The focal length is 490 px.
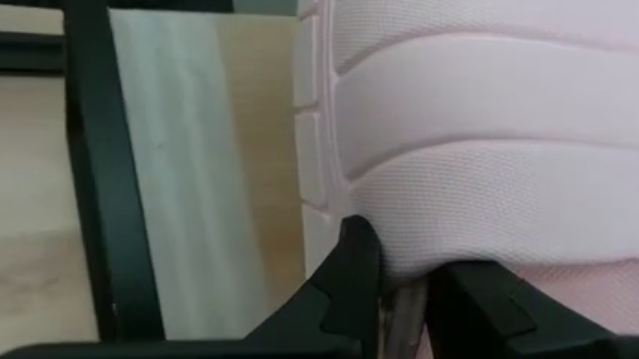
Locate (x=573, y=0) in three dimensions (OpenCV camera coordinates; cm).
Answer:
(5.9, -4.2, 10.6)

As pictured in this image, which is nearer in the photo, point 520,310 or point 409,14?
point 520,310

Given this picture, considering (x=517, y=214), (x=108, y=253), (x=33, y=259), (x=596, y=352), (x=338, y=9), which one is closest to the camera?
(x=596, y=352)

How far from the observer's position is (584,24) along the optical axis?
0.350ft

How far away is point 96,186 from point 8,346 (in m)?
0.189

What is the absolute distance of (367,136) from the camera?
0.353ft

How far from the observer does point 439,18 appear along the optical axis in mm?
101

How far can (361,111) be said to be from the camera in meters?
0.110

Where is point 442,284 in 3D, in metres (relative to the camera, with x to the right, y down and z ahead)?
(0.021, 0.018, 0.084)

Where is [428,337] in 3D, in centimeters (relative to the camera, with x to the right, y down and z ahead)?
(2.2, 3.1, 9.7)

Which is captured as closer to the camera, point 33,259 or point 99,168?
point 99,168

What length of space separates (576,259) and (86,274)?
27.7 cm

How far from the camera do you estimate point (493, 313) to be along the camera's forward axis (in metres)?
0.065

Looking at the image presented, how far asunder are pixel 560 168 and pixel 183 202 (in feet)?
0.428

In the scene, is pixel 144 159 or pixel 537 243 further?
pixel 144 159

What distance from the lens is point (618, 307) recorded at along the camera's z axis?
11.9cm

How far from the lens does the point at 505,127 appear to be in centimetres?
9.7

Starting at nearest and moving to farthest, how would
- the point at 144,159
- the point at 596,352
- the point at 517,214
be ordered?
the point at 596,352, the point at 517,214, the point at 144,159

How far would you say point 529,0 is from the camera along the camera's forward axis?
0.338 ft

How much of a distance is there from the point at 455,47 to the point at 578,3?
0.114ft

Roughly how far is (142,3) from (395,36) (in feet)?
1.814

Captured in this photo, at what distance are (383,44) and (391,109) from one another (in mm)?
15

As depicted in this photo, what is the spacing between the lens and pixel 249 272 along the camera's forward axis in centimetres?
18.7
